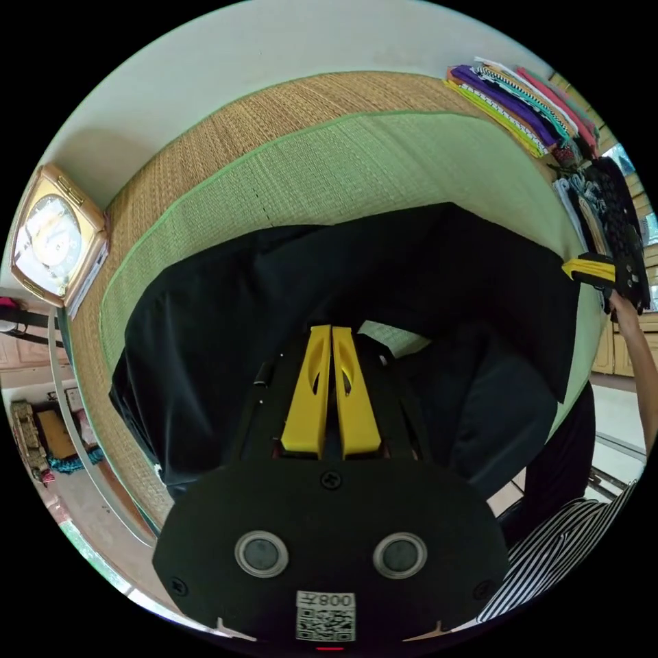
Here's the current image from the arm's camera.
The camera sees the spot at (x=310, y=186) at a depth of 19.9 cm.
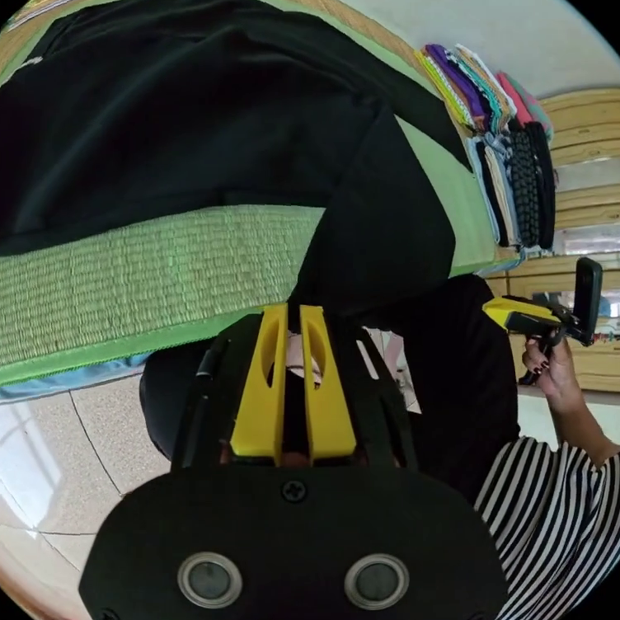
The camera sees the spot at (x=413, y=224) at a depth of 30.9 cm.
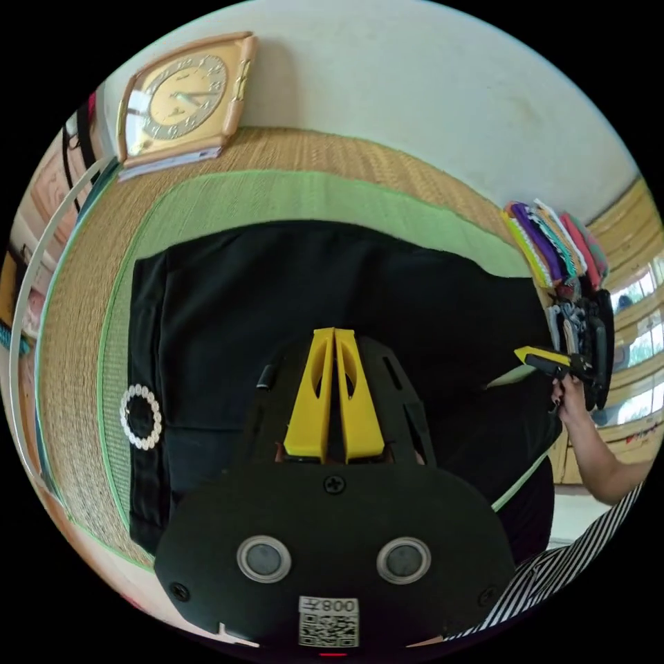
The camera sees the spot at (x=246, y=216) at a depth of 24.1 cm.
